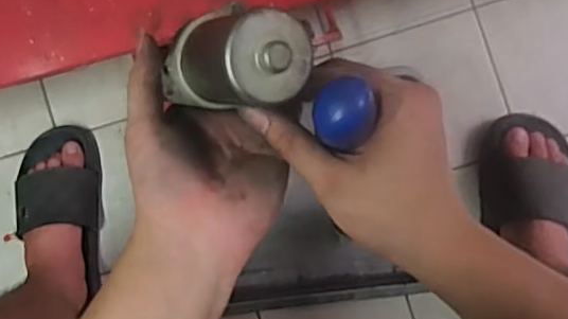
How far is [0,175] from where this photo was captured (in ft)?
2.867

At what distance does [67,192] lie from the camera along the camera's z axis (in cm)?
83.7

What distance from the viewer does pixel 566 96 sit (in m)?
0.980

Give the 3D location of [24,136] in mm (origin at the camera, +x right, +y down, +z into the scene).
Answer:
(-391, -35, 914)

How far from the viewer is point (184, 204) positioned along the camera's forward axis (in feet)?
1.100

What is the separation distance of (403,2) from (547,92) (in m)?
0.235

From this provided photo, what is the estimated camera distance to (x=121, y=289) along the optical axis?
0.338 metres

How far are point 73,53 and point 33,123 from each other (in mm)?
252

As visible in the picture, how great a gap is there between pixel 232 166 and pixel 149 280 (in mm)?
81

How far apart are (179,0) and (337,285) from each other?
1.455ft

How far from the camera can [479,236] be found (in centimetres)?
36.3

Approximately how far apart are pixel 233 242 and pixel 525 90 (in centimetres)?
74.2

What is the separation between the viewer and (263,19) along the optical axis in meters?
0.313

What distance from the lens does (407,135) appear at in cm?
34.9

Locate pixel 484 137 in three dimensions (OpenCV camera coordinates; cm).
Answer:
(25.4, -3.0, 90.8)

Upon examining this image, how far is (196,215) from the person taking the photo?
0.335 m

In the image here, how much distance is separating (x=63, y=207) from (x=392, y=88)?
60.6 cm

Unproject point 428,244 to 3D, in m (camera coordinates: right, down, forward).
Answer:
(0.071, 0.043, 0.351)
